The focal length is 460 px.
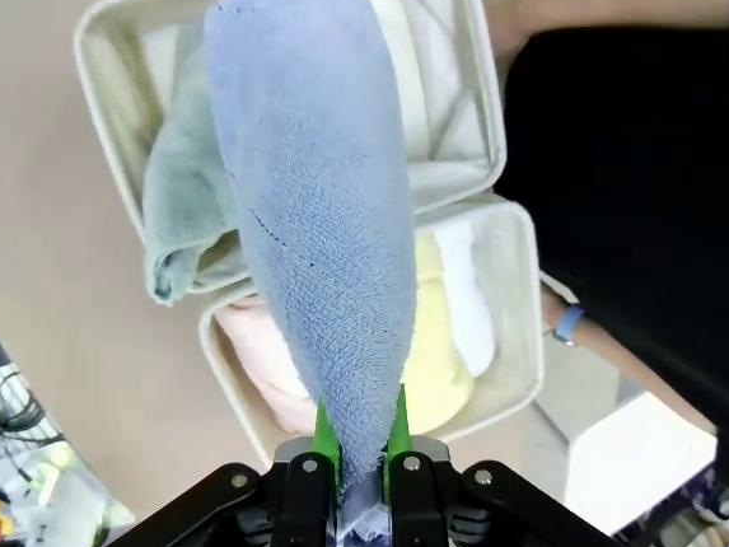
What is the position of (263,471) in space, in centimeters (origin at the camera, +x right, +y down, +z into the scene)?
(-13.6, 26.7, 57.4)

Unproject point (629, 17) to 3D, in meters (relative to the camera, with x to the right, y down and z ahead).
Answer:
(0.246, -0.239, 0.332)

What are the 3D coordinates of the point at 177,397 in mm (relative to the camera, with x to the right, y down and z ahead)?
(-219, 145, 498)

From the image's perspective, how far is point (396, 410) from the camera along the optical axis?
0.126 m

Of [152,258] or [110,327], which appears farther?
[110,327]

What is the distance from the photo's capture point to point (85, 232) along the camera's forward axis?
399 millimetres

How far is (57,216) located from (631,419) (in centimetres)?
99.4

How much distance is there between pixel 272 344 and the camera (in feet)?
1.198

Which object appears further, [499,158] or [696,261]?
[499,158]

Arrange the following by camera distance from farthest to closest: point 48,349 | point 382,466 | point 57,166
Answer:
point 48,349, point 57,166, point 382,466

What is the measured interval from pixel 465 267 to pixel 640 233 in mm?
171

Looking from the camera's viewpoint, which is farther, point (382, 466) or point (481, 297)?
point (481, 297)

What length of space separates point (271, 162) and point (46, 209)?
37.0 cm

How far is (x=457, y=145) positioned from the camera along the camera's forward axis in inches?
15.40

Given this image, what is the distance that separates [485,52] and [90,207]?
38.1cm

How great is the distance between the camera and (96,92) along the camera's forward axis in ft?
0.804

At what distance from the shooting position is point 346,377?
0.406ft

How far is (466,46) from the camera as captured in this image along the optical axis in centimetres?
34.3

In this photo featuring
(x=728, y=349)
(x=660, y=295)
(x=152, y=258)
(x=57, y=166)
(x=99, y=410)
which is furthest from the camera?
(x=99, y=410)

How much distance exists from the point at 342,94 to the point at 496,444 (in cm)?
65.2

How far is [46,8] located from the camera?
0.302 metres

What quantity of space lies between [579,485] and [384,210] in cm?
94.0

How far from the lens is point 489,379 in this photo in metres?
0.486
